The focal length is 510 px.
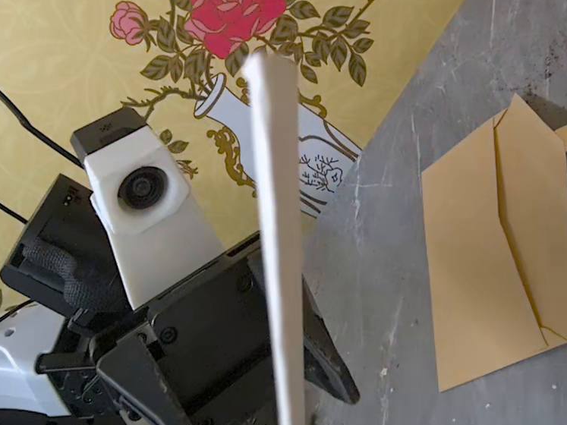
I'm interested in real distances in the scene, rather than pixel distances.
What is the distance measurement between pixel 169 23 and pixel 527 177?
0.433 meters

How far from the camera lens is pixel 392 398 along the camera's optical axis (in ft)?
1.415

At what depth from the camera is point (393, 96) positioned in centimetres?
69.3

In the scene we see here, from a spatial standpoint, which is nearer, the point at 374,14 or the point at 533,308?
the point at 533,308

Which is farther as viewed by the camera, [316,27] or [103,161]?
[316,27]

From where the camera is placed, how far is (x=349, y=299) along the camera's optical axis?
540 millimetres

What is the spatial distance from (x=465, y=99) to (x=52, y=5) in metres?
0.471

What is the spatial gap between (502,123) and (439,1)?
0.893 feet

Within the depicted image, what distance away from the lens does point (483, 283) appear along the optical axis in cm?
39.7

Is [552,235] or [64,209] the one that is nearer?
[64,209]

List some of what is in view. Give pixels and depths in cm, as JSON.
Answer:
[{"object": "brown envelope", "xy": [494, 250], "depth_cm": 40.0}]

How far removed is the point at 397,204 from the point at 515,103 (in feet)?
0.503

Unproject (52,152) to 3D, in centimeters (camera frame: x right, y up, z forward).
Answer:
(-28.9, 7.2, 64.5)

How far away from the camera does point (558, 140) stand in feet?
1.216

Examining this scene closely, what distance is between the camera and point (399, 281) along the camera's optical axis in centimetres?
48.7

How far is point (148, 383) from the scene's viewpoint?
206 millimetres

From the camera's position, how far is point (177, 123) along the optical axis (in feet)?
2.151

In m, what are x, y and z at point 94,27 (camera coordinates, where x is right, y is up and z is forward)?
(-0.222, 0.205, 0.595)
